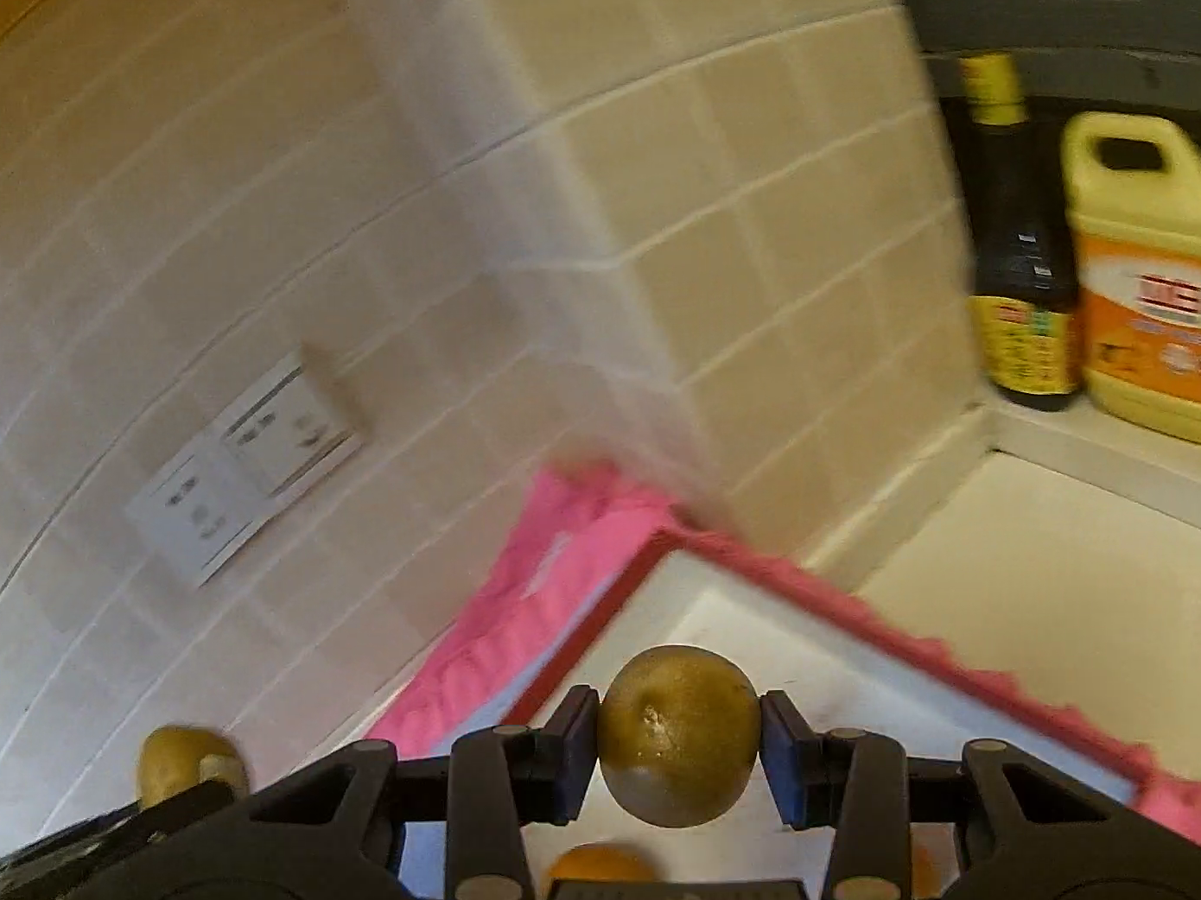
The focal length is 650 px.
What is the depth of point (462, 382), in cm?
45.0
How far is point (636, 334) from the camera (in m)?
0.317
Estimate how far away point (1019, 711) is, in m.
0.232
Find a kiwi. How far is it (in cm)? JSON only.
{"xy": [680, 714], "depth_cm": 12.0}
